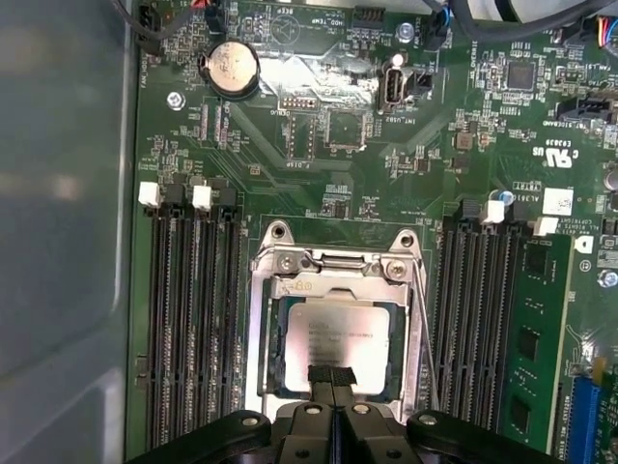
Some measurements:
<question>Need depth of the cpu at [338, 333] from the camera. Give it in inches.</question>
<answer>6.4 in</answer>
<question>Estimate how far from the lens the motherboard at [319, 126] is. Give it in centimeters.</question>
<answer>16.4 cm</answer>
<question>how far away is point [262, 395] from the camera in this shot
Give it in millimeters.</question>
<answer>167 mm</answer>
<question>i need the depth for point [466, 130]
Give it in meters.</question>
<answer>0.166 m</answer>
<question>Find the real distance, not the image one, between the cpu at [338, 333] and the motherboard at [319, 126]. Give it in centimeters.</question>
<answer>8.9 cm</answer>
